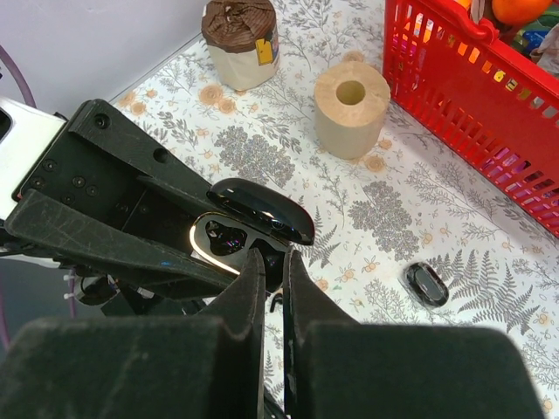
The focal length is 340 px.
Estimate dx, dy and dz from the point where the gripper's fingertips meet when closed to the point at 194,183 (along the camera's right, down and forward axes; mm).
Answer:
(-43, -35, 30)

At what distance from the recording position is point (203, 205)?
174 millimetres

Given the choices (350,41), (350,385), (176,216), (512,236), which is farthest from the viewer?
(350,41)

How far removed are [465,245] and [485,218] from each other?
53mm

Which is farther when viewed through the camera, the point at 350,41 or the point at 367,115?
the point at 350,41

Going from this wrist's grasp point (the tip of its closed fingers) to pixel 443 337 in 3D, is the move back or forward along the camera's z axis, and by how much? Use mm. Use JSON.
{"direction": "back", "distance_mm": 117}

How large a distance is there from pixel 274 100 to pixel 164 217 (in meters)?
0.454

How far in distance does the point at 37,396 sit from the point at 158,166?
0.525 feet

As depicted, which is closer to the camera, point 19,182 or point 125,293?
point 19,182

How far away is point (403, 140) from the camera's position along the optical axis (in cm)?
56.3

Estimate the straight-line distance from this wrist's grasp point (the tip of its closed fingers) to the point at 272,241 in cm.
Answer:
1.4

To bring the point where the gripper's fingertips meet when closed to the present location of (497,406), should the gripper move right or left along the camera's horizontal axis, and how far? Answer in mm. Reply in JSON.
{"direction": "right", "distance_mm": 20}

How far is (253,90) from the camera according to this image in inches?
24.53

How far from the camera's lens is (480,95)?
1.319ft

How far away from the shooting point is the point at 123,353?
0.032 meters

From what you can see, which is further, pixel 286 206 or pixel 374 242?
pixel 374 242

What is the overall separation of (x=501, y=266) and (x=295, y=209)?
471mm

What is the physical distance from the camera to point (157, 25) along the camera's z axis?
2.143ft

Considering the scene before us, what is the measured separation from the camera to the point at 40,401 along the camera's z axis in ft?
0.096

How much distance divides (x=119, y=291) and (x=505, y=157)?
0.599 meters

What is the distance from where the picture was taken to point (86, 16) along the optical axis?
0.558 metres

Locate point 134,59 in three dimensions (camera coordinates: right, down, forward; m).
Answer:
(-0.290, -0.305, 0.676)

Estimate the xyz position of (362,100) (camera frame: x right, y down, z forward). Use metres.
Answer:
(0.113, -0.155, 0.470)

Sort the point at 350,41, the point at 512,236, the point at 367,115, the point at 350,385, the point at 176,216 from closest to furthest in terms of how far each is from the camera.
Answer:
the point at 350,385, the point at 176,216, the point at 367,115, the point at 512,236, the point at 350,41

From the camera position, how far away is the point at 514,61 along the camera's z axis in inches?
12.69

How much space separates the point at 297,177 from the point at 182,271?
41.7 cm

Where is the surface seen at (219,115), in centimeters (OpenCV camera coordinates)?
(-10.8, -17.6, 61.7)
